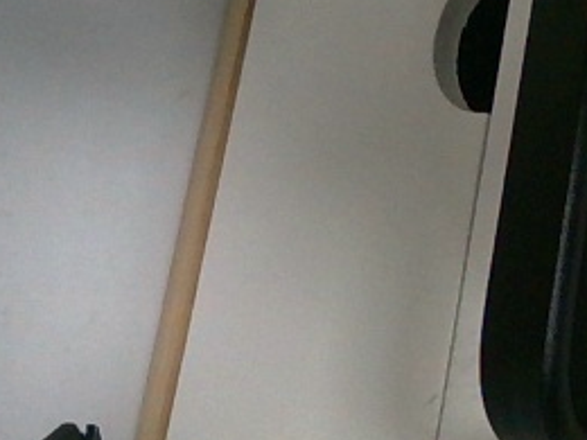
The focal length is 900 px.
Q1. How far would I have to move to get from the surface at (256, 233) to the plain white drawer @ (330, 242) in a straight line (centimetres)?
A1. 3.4 cm.

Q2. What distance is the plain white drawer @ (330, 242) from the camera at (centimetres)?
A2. 22.2 cm.

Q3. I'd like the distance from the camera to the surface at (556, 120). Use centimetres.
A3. 13.3 cm.

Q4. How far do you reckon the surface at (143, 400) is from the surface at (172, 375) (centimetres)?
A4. 1.7 cm.

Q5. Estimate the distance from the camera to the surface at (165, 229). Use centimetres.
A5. 28.4 cm.

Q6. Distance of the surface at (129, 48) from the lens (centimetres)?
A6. 27.8 cm.

